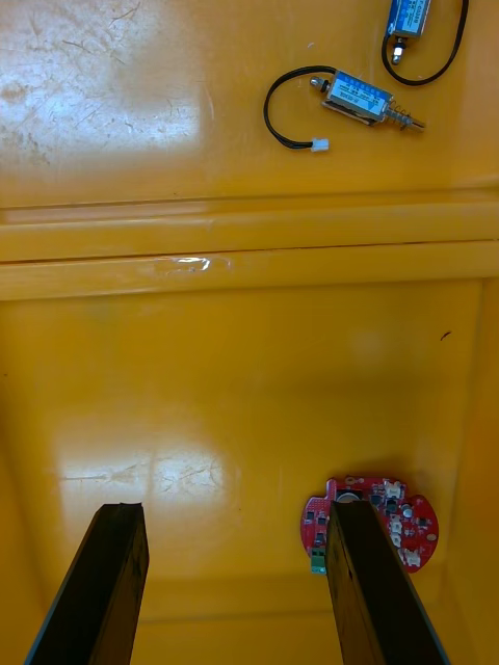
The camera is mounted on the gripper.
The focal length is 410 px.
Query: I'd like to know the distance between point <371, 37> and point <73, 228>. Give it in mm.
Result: ~170 millimeters
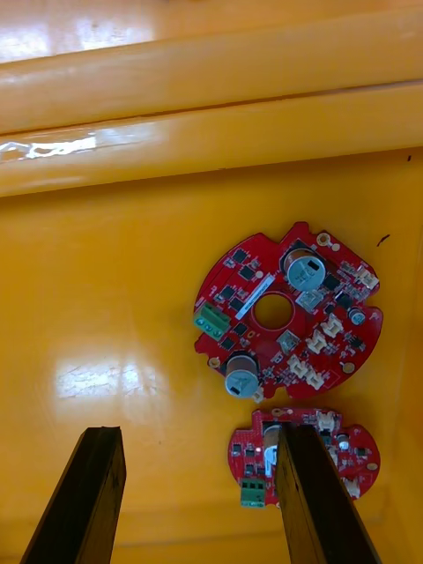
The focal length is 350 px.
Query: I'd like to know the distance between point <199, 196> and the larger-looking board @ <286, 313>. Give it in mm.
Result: ~72 millimeters
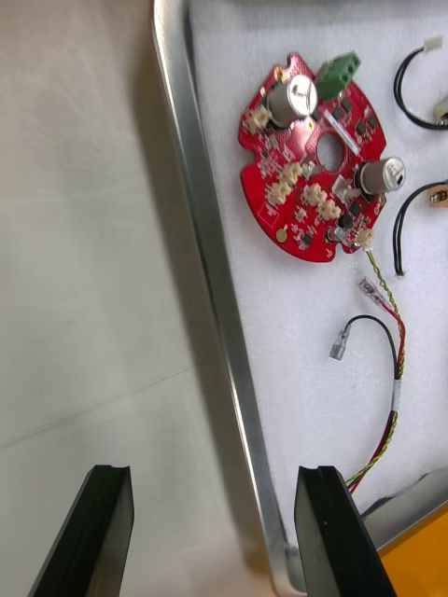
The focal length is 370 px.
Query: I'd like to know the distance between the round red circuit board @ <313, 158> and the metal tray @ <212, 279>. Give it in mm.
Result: ~80 millimeters
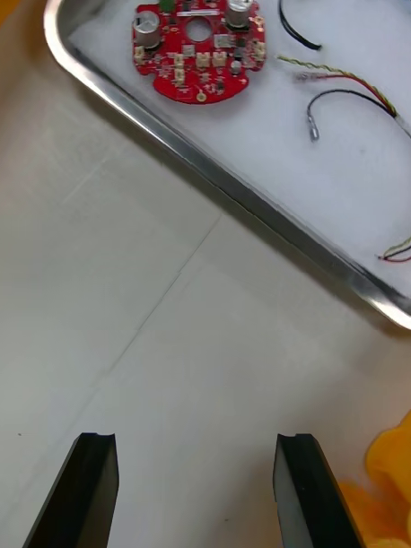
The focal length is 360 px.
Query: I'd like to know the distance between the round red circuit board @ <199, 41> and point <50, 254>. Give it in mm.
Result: ~185 millimeters
